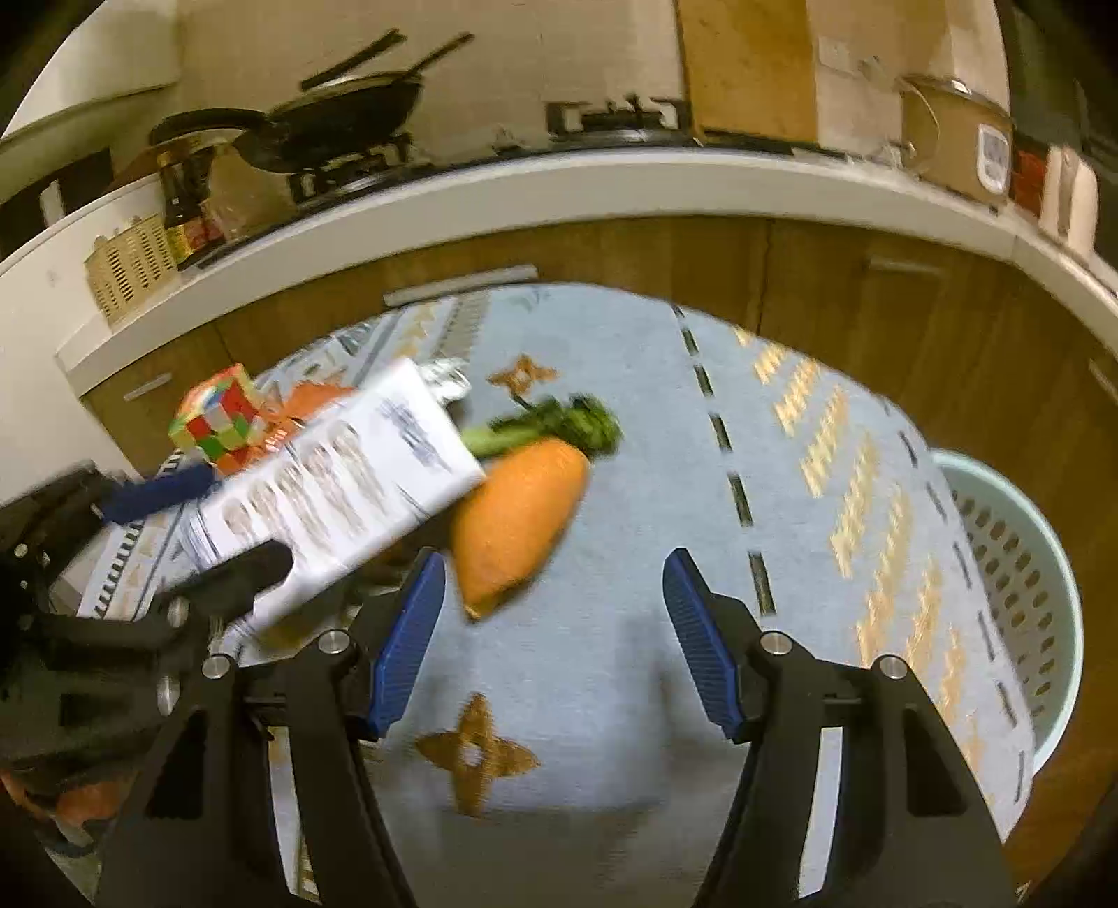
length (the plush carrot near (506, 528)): 7.1 cm.
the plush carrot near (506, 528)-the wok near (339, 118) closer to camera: The plush carrot.
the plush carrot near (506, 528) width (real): 3.5 cm.
